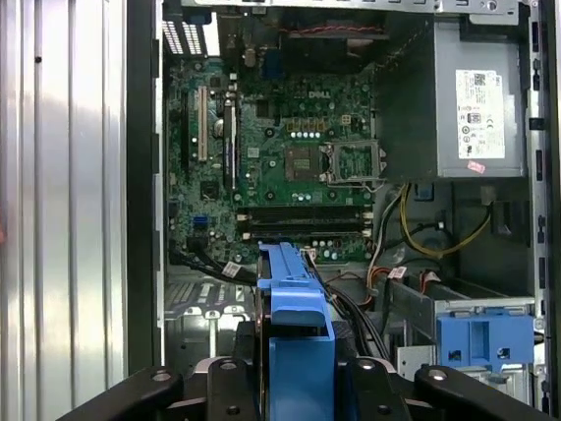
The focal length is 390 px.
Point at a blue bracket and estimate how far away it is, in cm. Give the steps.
Pixel: (495, 337)
Endpoints: (437, 340), (532, 340)
Size in pixels = 532 − 437 = 95 px
Actual size ≈ 8.3 cm
Distance from the camera = focal length × actual size ÷ size in pixels = 390 × 8.3 ÷ 95 = 34.1 cm
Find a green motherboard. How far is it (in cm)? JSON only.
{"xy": [301, 150], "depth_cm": 46.7}
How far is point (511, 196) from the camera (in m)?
0.365
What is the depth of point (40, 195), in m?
0.464
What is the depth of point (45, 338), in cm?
45.8
